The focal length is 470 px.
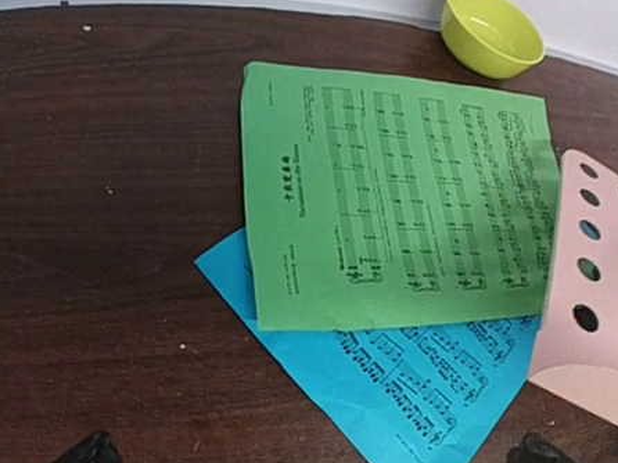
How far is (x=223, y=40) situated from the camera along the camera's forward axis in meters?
0.361

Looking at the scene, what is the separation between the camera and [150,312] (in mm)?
259

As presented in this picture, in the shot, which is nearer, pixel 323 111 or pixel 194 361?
pixel 194 361

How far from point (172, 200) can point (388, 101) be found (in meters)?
0.193

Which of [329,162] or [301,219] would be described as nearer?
[301,219]

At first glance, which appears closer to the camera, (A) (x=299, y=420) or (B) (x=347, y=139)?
(A) (x=299, y=420)

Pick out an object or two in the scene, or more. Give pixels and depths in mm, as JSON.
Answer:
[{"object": "green sheet", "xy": [396, 190], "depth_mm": 340}, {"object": "blue sheet", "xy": [396, 397], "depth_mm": 270}]

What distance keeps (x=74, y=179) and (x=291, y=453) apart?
0.219 meters

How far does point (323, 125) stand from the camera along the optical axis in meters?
0.346

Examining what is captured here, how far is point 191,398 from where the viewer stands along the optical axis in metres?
0.245

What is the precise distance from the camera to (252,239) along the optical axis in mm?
291

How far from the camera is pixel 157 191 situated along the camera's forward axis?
0.954 ft

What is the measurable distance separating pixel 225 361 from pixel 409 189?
0.183 metres

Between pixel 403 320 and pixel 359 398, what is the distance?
0.060 m

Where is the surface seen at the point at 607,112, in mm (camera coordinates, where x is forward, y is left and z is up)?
(483, -370, 145)

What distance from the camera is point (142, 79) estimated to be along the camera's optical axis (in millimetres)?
324

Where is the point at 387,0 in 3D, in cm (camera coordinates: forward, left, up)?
(43.4, -8.0, 23.7)

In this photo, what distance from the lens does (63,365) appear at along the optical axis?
23.2cm
